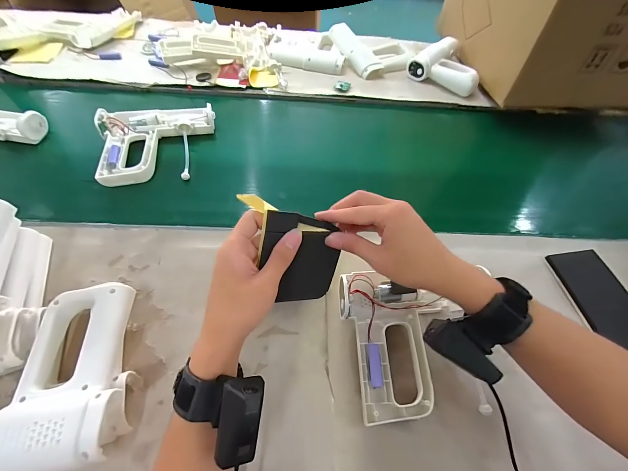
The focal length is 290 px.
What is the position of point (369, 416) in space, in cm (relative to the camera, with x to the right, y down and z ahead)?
(6.4, 20.9, 33.4)

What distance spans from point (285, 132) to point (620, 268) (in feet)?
2.389

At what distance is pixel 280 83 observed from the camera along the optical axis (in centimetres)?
72.0

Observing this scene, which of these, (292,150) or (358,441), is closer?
(358,441)

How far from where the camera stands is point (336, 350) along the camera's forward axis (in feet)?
1.258

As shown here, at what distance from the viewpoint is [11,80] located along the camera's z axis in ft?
2.242

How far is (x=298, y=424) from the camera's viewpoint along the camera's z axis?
339 millimetres

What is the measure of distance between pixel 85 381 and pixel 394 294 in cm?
36.9

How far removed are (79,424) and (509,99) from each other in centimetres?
92.5

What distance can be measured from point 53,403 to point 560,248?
0.723 m

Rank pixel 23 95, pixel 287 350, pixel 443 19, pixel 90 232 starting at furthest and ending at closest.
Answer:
pixel 443 19, pixel 23 95, pixel 90 232, pixel 287 350

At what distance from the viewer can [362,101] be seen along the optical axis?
0.739 metres

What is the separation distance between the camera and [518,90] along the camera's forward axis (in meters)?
0.650

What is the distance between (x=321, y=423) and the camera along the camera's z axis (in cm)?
34.1

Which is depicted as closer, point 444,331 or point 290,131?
point 444,331

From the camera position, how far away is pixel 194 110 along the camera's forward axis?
606 millimetres

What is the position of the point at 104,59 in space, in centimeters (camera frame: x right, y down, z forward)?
(-53.0, -44.5, 73.0)

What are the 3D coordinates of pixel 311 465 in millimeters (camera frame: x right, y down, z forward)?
(-3, 254, 319)

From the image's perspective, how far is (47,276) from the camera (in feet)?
1.355

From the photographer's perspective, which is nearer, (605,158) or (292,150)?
(292,150)

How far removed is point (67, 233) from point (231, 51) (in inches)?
22.61

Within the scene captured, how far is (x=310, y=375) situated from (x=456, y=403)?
0.597 feet

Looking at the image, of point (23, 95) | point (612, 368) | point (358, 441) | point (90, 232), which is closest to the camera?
point (612, 368)
